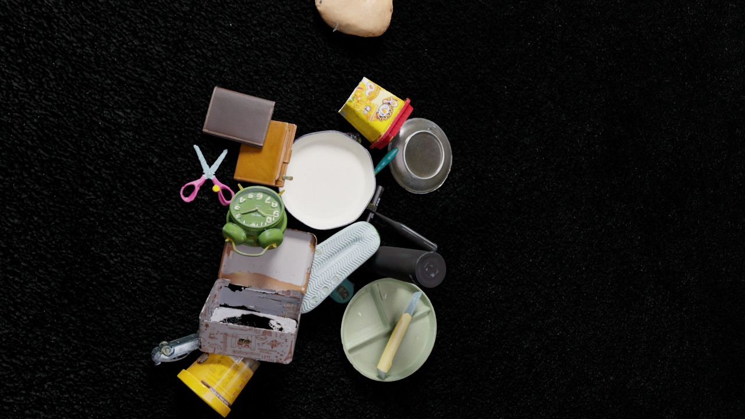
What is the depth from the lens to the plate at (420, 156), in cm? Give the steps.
Edge pixels: (420, 117), (420, 194)
Physical size across the line of sight ≈ 17.9 cm
Size in the image = 194 − 117 = 77 px
Focal length ≈ 530 px
Distance = focal length × physical size ÷ size in the image = 530 × 17.9 ÷ 77 = 123.2 cm
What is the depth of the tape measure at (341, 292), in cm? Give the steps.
Edge pixels: (352, 282), (335, 302)
Physical size across the line of sight ≈ 5.6 cm
Size in the image = √((352 − 335)² + (302 − 282)²) = 26 px
Distance = focal length × physical size ÷ size in the image = 530 × 5.6 ÷ 26 = 114.2 cm
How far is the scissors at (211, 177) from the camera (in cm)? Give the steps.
Edge pixels: (193, 145), (193, 200)
Physical size across the line of sight ≈ 10.8 cm
Size in the image = 200 − 145 = 55 px
Distance = focal length × physical size ÷ size in the image = 530 × 10.8 ÷ 55 = 104.1 cm
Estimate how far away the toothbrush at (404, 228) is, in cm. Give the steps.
Edge pixels: (366, 208), (434, 251)
Physical size across the line of sight ≈ 18.4 cm
Size in the image = √((434 − 366)² + (251 − 208)²) = 80 px
Distance = focal length × physical size ÷ size in the image = 530 × 18.4 ÷ 80 = 121.9 cm
